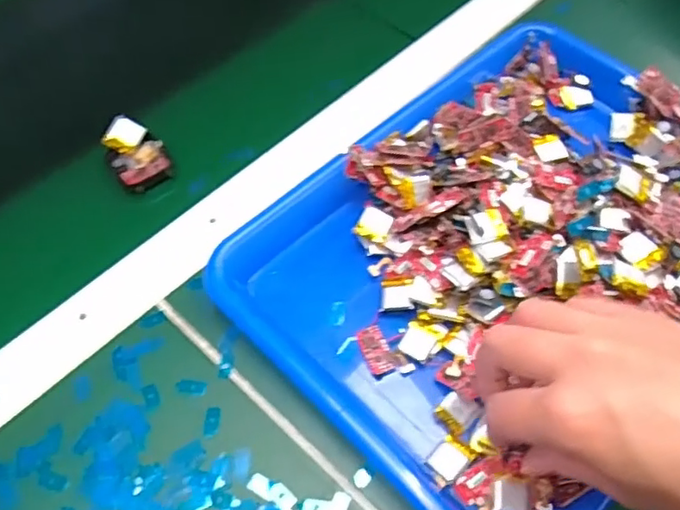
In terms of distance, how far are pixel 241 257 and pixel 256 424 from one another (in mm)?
97

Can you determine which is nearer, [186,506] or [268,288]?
[186,506]

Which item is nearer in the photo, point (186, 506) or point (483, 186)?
point (186, 506)

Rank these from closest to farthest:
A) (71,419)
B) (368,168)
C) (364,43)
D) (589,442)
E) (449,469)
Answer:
(589,442) → (449,469) → (71,419) → (368,168) → (364,43)

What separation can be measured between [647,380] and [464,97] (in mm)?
263

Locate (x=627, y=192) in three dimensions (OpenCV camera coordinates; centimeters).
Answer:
(17.2, -3.7, 34.3)

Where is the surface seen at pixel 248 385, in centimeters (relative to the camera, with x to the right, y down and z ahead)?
(-5.2, 7.4, 33.7)

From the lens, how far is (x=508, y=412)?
25.2cm

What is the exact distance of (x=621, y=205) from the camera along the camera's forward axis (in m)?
0.344

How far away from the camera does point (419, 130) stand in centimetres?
40.5

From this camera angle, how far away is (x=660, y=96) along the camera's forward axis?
0.392 metres

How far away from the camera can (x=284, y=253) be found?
1.221ft

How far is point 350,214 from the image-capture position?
1.269ft

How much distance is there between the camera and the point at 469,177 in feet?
1.171

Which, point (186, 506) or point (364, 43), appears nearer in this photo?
point (186, 506)

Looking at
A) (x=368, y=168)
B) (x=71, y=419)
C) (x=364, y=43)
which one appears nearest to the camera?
(x=71, y=419)

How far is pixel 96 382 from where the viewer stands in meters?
0.341

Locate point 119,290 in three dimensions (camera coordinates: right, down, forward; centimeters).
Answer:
(-13.5, 2.2, 37.1)

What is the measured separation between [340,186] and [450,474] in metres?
0.187

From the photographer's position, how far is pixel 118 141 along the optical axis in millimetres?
423

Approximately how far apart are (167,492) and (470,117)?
285mm

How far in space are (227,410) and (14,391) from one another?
0.398ft

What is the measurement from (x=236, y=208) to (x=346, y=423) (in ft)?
0.570
